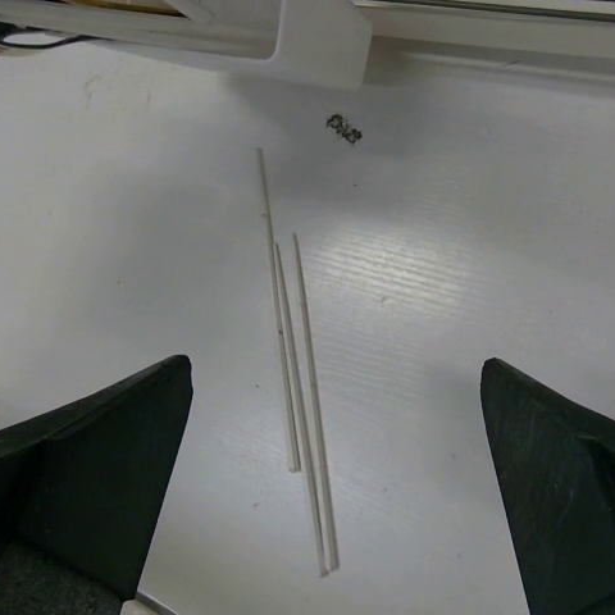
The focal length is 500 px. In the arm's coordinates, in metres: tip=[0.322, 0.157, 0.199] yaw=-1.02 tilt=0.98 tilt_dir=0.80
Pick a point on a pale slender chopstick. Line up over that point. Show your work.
Pale slender chopstick: at (329, 525)
Spot straight below the gripper: (447, 350)
Offset right in the image ~ -0.082 m
Offset up in the image ~ -0.122 m
Image right, in the arm's axes = (cos(yaw), sin(yaw)) = (cos(-1.02), sin(-1.02)) = (0.523, -0.852)
Image up, in the arm's axes = (-sin(yaw), cos(yaw)) = (0.852, 0.523)
Move = offset right * image right + offset up * image up = -0.082 * (0.523, -0.852) + (-0.122) * (0.852, 0.523) = (-0.147, 0.006) m
Target = tip + move = (0.322, 0.157) + (-0.147, 0.006) = (0.175, 0.163) m
Length of the move = sqrt((-0.147)**2 + 0.006**2) = 0.147 m
Already lined up (within 0.02 m)? 0.147 >= 0.02, so no
